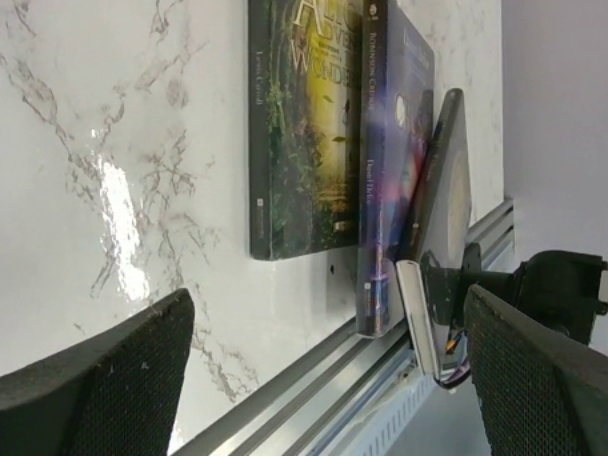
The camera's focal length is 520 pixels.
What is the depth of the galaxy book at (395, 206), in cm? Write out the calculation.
True size ≈ 21.4 cm
Opposite edges: (392, 326), (400, 9)
Apparent size = sqrt((400 - 392)^2 + (326 - 9)^2) = 317 px
Distance from the camera = focal length * true size / apparent size = 520 * 21.4 / 317 = 35.1 cm
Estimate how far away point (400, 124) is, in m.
0.352
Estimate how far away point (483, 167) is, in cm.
67.1
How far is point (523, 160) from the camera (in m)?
0.776
